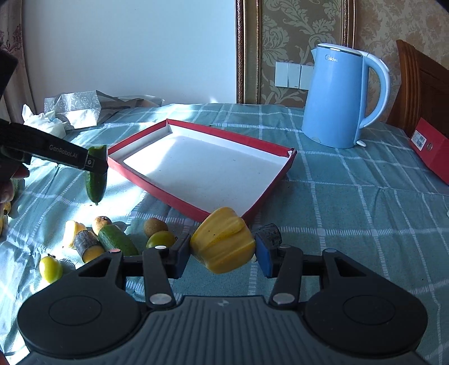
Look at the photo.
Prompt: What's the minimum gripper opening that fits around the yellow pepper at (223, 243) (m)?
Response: Close to 0.039 m.

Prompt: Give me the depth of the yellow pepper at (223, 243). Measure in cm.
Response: Somewhere near 12.6 cm.

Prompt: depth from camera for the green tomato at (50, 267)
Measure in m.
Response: 0.182 m.

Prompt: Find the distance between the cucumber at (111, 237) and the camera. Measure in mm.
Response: The camera is 219 mm from the cucumber at (111, 237).

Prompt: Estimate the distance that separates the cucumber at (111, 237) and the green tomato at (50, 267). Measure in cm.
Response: About 10.0 cm.

